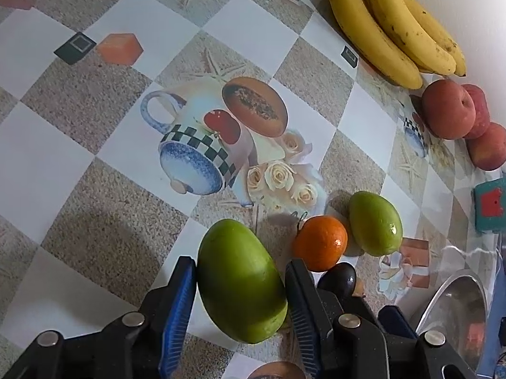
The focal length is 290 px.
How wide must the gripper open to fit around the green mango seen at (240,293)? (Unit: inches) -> 1.3 in
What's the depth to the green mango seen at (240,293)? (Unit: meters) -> 0.109 m
